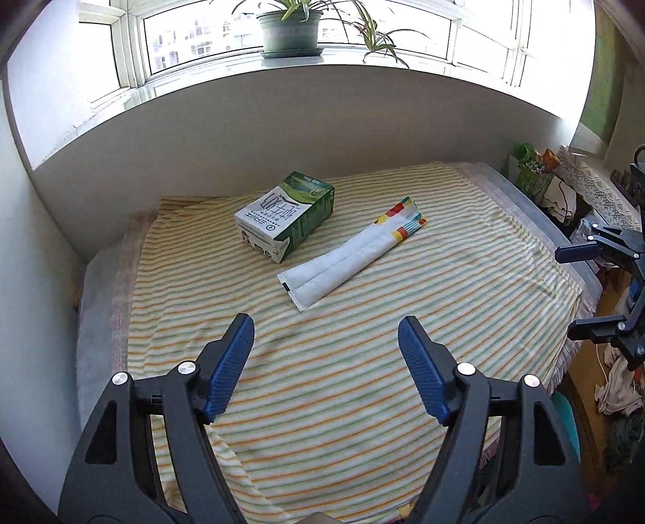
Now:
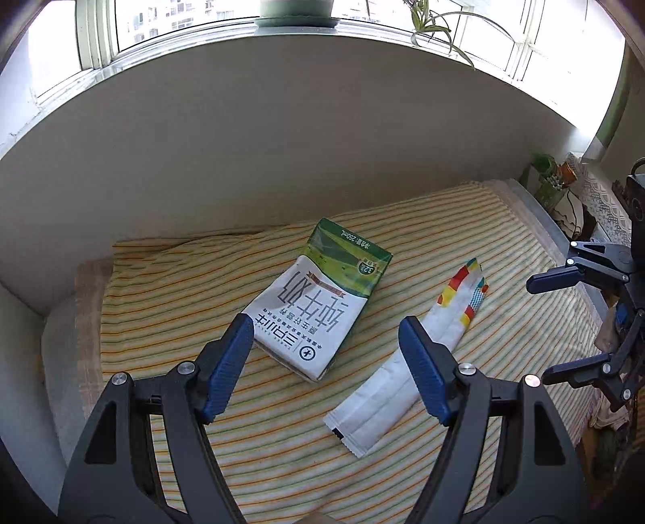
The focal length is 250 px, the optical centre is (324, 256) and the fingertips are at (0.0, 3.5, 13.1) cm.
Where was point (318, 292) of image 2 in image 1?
[284, 205]
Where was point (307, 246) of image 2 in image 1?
[282, 183]
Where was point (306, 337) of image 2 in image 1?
[272, 221]
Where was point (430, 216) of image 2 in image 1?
[385, 180]
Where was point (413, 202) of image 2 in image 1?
[375, 173]
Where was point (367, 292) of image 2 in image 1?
[312, 202]
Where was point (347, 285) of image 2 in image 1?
[301, 201]
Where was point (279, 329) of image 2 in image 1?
[258, 218]
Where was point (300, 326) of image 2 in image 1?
[270, 217]
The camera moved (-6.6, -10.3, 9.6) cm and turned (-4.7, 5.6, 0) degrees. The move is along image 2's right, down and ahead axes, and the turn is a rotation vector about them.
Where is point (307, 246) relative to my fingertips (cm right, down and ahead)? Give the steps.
Match in image 1: (282, 183)
Lens distortion: small
Without the rotation = (282, 183) rotated by (4.7, -5.6, 0) degrees = (255, 158)
Parallax in y = 158 - 246 = -88 px
Pixels from centre = 158 - 256 = -98 px
Depth = (focal length * move down - pixels from centre * move ahead) / parallax = (250 * (-10.3) - (-98) * 9.6) / (-88) = (-2575 - (-940.8)) / (-88) = -1634.2 / (-88) = 18.6 cm
Right of the camera = (x - centre x) * depth / focal length = (307 - 324) * 18.6 / 250 = -1.3 cm
Down from the camera = (y - centre y) * depth / focal length = (246 - 256) * 18.6 / 250 = -0.7 cm
From the fingertips = (right, down, depth) - fingertips = (-1.3, -0.7, 18.6) - (0.0, 3.5, 13.1) = (-1.3, -4.2, 5.5) cm
Would the fingertips close on that exact spot? no
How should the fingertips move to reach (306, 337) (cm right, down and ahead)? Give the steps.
Match in image 1: (272, 221)
Lens distortion: small
Without the rotation = (272, 221) rotated by (4.7, -5.6, 0) degrees = (245, 199)
Parallax in y = 199 - 337 = -138 px
Pixels from centre = 199 - 256 = -57 px
Depth = (focal length * move down - pixels from centre * move ahead) / parallax = (250 * (-10.3) - (-57) * 9.6) / (-138) = (-2575 - (-547.2)) / (-138) = -2027.8 / (-138) = 14.7 cm
Right of the camera = (x - centre x) * depth / focal length = (306 - 324) * 14.7 / 250 = -1.1 cm
Down from the camera = (y - centre y) * depth / focal length = (337 - 256) * 14.7 / 250 = 4.8 cm
From the fingertips = (right, down, depth) - fingertips = (-1.1, 4.8, 14.7) - (0.0, 3.5, 13.1) = (-1.1, 1.3, 1.6) cm
Would the fingertips close on that exact spot? no
